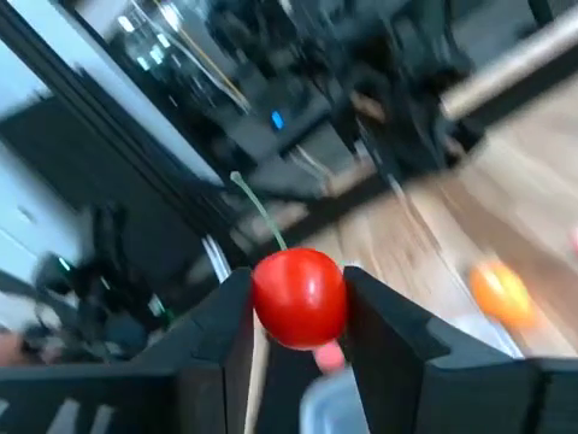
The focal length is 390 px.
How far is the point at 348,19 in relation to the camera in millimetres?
447

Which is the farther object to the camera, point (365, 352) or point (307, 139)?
point (307, 139)

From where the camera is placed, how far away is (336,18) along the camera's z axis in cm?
47.3

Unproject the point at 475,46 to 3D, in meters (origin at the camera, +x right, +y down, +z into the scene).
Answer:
(1.431, -1.319, 3.109)

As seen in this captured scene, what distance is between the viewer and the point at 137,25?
3.560m

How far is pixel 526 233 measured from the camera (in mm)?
441

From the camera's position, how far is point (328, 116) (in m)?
1.074

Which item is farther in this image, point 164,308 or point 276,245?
point 164,308

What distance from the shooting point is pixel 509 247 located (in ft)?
1.447

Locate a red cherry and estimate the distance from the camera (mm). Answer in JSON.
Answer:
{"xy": [296, 295], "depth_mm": 92}

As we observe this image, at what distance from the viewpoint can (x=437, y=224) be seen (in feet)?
1.769

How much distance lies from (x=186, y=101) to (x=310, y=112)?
10.208 feet

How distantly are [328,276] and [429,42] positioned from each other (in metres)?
0.422

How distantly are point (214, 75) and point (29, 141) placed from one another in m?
1.843

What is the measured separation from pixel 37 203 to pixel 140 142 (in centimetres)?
276.4

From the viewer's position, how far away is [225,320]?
0.240 feet

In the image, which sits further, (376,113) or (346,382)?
(376,113)

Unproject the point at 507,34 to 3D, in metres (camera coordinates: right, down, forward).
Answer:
(1.573, -1.320, 2.918)
